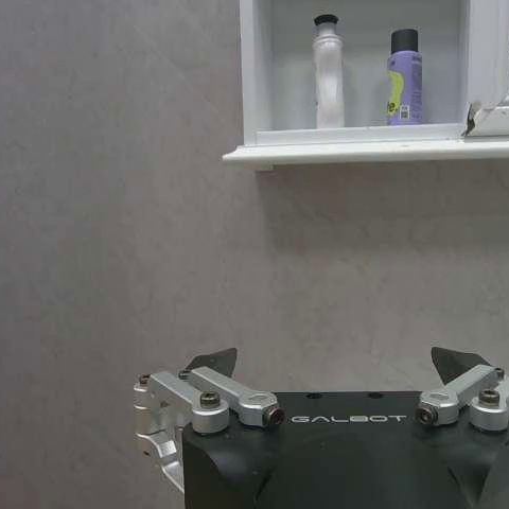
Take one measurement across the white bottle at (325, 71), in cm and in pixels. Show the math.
Real size ≈ 3.3 cm
Opposite edges: (316, 71), (341, 71)
Apparent size = 341 - 316 = 25 px
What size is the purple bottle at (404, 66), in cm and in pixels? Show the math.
Real size ≈ 11.5 cm
Opposite edges: (404, 30), (404, 124)
Apparent size = 124 - 30 = 94 px
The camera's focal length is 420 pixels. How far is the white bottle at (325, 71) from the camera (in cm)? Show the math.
Distance from the camera = focal length × real size / apparent size = 420 × 3.3 / 25 = 55.4 cm
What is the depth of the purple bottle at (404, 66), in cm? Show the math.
Distance from the camera = focal length × real size / apparent size = 420 × 11.5 / 94 = 51.4 cm
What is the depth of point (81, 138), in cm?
67.2
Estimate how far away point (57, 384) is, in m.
0.744
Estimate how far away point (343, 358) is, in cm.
64.9
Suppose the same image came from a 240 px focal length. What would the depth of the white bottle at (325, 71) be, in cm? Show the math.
Distance from the camera = focal length × real size / apparent size = 240 × 3.3 / 25 = 31.7 cm
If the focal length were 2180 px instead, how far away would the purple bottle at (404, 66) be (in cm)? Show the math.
Distance from the camera = focal length × real size / apparent size = 2180 × 11.5 / 94 = 266.7 cm
